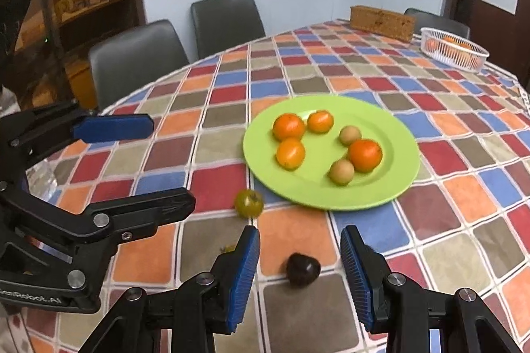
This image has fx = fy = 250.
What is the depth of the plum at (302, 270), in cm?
19.6
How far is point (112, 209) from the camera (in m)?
0.083
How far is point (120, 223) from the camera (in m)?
0.082
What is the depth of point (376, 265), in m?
0.086
